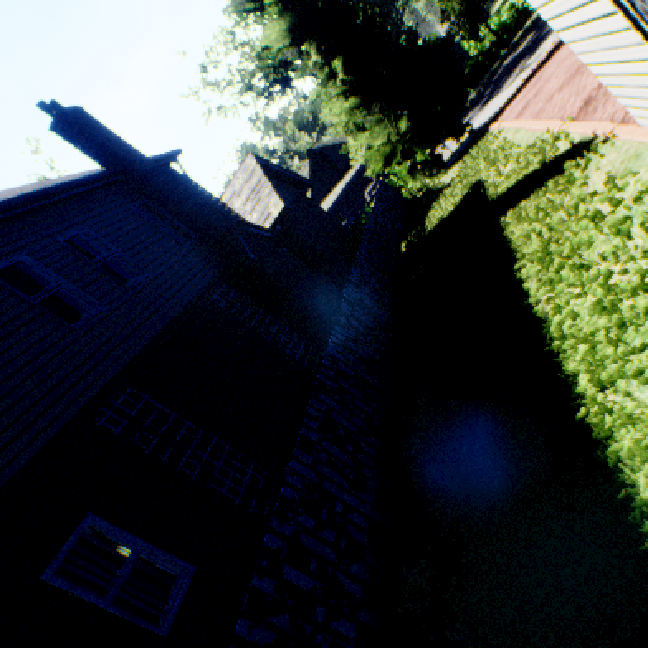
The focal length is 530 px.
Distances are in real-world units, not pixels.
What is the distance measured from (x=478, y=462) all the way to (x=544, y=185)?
5506 mm

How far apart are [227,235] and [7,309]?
6603 millimetres

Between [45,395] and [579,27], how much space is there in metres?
8.21

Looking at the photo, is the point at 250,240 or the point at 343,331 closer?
the point at 343,331

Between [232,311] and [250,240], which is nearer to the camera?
[232,311]

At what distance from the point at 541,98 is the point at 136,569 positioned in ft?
43.7

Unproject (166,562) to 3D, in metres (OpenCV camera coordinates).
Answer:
(-2.09, 3.26, 7.23)

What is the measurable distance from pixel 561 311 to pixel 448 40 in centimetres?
2097

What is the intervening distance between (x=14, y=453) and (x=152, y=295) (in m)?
5.06

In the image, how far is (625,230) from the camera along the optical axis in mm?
4678

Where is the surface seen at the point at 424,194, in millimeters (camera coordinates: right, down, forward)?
(3829, -4745, 19855)

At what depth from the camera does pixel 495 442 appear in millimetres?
4360

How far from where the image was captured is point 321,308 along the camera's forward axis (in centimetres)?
1499

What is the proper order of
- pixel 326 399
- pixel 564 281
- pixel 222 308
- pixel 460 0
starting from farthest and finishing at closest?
1. pixel 460 0
2. pixel 222 308
3. pixel 326 399
4. pixel 564 281

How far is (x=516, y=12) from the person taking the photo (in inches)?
1474

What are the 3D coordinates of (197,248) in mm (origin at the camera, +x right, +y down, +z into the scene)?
(-3150, -1869, 14553)

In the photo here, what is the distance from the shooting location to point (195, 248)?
14501mm

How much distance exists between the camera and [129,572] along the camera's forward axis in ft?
22.5

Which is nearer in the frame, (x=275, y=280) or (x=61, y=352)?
(x=61, y=352)

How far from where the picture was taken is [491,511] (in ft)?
12.3

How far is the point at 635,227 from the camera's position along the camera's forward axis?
4.77 meters

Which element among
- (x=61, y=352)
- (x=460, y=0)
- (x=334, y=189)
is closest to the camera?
(x=61, y=352)

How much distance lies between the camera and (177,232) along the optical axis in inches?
594
